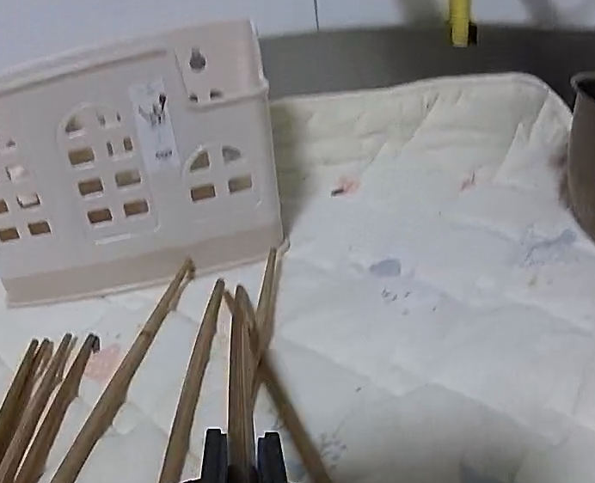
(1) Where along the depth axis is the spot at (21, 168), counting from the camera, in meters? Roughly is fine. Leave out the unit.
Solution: 0.27
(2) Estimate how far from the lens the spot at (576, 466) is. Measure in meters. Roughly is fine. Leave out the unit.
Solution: 0.18
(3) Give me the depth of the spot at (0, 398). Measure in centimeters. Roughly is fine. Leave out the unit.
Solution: 24
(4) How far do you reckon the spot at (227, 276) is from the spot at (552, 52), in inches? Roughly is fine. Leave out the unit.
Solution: 15
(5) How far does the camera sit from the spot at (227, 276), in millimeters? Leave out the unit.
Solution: 320
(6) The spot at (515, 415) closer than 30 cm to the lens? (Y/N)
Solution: Y.
